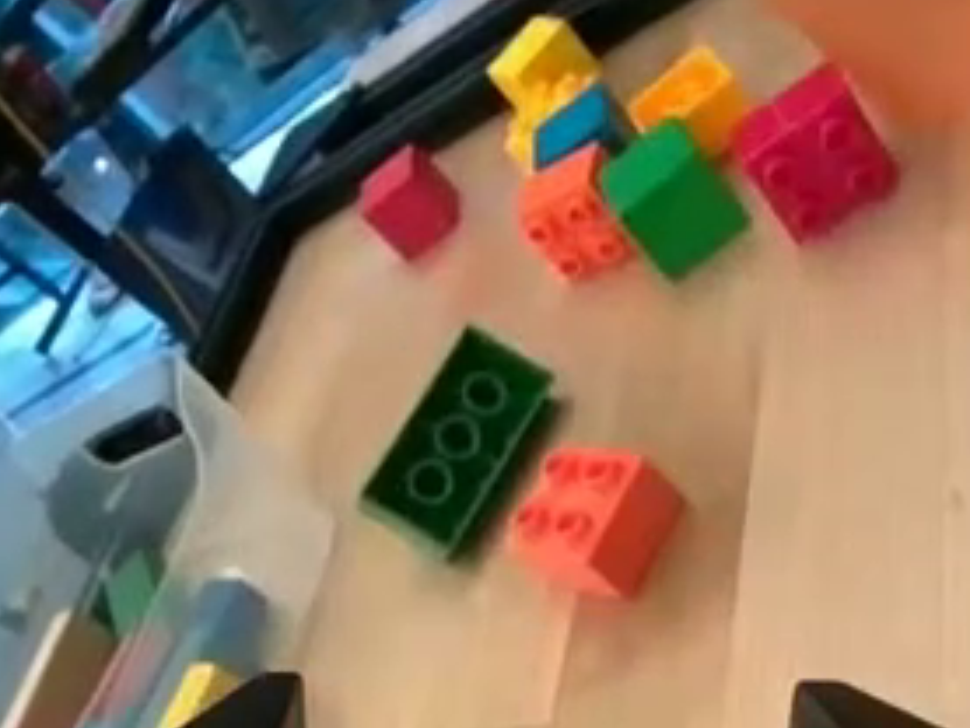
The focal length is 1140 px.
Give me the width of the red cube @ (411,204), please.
To grasp the red cube @ (411,204), the gripper must open about 0.04 meters.
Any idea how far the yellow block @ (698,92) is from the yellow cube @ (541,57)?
The actual distance between the yellow block @ (698,92) and the yellow cube @ (541,57) is close to 0.11 meters.
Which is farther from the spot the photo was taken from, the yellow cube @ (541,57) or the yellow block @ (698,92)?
Between the yellow cube @ (541,57) and the yellow block @ (698,92), the greater distance from the camera belongs to the yellow cube.
